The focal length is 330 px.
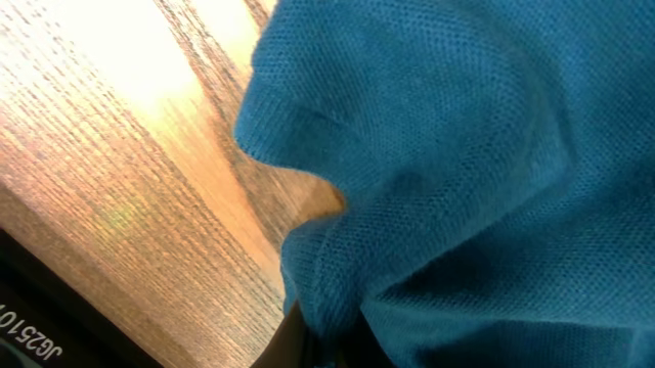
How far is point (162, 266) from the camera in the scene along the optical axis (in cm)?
12.6

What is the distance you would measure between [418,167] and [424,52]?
0.028m

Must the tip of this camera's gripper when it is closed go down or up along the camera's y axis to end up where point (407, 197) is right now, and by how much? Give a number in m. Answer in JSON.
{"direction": "up", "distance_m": 0.030}

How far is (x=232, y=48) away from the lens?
0.085 metres

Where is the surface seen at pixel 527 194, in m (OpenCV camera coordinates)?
(0.054, 0.003, 0.089)

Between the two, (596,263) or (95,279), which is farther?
(95,279)

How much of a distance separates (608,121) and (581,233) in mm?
29

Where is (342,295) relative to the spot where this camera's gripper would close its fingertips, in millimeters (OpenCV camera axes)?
(4, -9, -21)

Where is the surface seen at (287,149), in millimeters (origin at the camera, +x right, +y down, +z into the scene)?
(-11, -9, 90)

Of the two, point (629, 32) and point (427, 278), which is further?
point (427, 278)

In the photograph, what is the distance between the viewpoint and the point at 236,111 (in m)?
0.093

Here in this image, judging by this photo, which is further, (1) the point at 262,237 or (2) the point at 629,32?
(1) the point at 262,237

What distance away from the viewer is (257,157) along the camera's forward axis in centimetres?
9.1

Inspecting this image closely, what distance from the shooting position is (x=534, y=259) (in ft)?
0.295

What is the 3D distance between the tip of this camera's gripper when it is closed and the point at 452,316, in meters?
0.039

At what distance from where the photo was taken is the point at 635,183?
84 mm

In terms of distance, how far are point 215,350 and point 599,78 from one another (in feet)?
0.548

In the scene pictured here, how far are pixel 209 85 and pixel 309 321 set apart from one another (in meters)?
0.066

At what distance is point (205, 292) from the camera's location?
0.427 ft

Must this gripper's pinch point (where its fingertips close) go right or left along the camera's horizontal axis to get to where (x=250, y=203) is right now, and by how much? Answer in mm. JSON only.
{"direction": "left", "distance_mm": 24}

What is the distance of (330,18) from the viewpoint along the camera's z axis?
7.6 cm

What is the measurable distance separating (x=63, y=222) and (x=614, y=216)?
17.5cm

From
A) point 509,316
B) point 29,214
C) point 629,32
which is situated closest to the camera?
point 629,32

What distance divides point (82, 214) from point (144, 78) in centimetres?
6.1

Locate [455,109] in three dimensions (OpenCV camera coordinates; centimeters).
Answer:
(3.2, -1.9, 8.2)

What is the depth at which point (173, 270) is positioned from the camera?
0.126 metres

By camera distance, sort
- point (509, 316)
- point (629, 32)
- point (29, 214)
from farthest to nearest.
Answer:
point (29, 214) → point (509, 316) → point (629, 32)
